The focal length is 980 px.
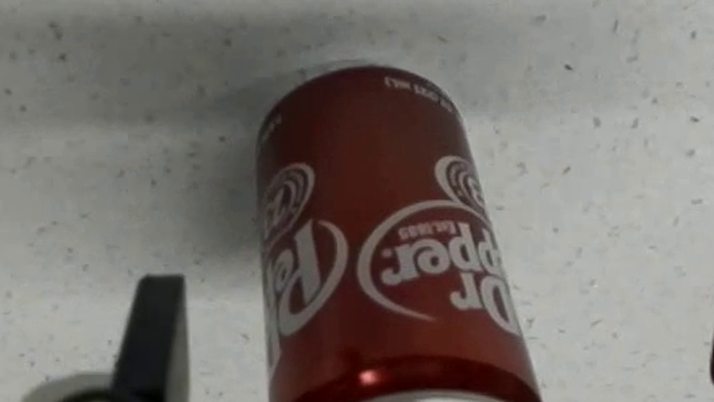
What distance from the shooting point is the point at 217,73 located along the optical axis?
25.4 centimetres

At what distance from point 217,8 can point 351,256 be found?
0.246 ft

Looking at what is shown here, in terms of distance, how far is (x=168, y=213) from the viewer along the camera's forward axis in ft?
0.94

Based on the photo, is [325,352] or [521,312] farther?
[521,312]

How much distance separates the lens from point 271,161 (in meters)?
0.25

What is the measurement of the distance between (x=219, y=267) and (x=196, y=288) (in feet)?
0.04

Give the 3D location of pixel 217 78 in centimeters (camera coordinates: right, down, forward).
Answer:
(-3.7, -3.2, 25.5)

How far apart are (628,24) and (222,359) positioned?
0.566ft

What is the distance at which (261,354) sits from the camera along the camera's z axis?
13.35 inches

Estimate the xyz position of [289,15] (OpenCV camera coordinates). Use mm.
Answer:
(-17, -46, 245)

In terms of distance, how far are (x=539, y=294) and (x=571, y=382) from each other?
0.06m

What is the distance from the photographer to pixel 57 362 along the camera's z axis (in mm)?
331

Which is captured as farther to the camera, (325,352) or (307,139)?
(307,139)

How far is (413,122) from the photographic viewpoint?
24.0 centimetres

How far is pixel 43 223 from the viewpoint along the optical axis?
28.4 centimetres

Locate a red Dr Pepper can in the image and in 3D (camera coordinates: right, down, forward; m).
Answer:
(378, 223), at (0.004, 0.005, 0.214)

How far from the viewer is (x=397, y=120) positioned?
23.9 cm

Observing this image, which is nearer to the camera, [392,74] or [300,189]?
[300,189]
